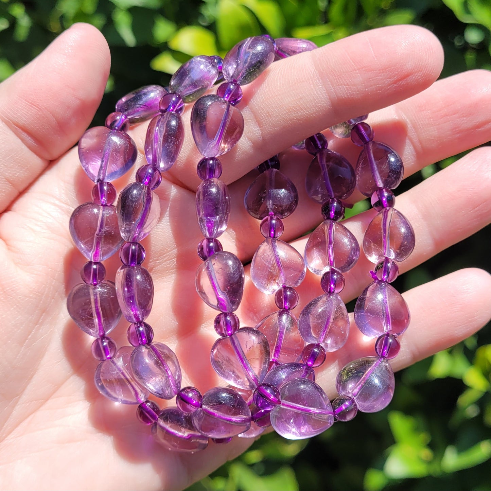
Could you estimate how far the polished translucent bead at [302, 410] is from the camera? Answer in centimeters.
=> 18.7 centimeters.
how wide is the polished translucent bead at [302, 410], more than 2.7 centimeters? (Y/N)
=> N
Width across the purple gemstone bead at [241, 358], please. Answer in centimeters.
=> Something like 1.4 centimeters.
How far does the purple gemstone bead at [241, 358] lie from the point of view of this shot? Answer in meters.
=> 0.192 meters.
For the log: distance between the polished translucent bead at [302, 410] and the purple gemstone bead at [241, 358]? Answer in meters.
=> Roughly 0.019 meters in a straight line.
